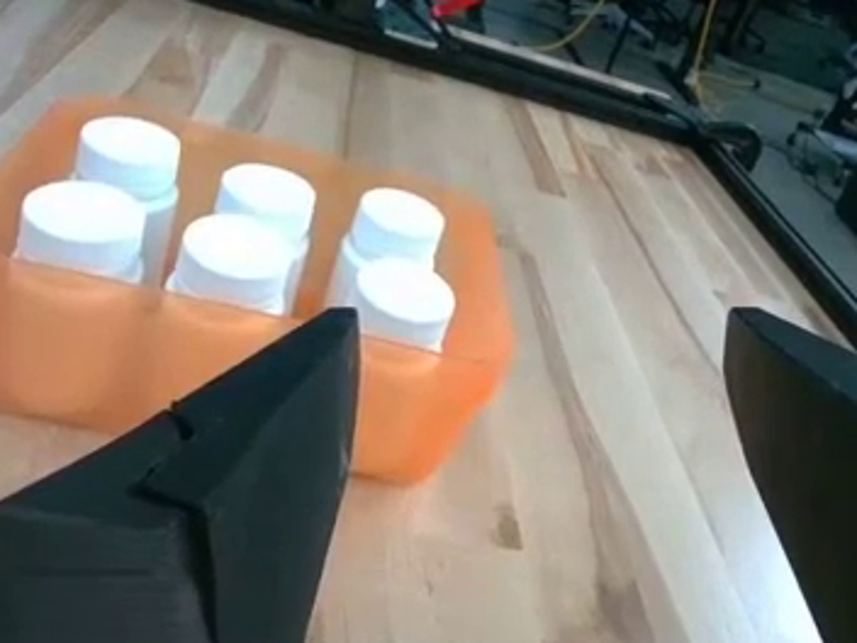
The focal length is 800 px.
In the eye-in-hand camera, how far vertically is the orange rectangular basket at (79, 354) from the gripper's approach line? (in millimeters) No need to be exact. Format: JSON Positive means up. -> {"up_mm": -70}
Please report the left/right offset of the orange rectangular basket at (79, 354) from the gripper. (in millimeters) No need to be exact. Format: JSON Use signs: + is left. -> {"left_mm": 136}
distance from camera to the orange rectangular basket at (79, 354)? (in millimeters) No need to be exact. Format: JSON -> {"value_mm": 245}
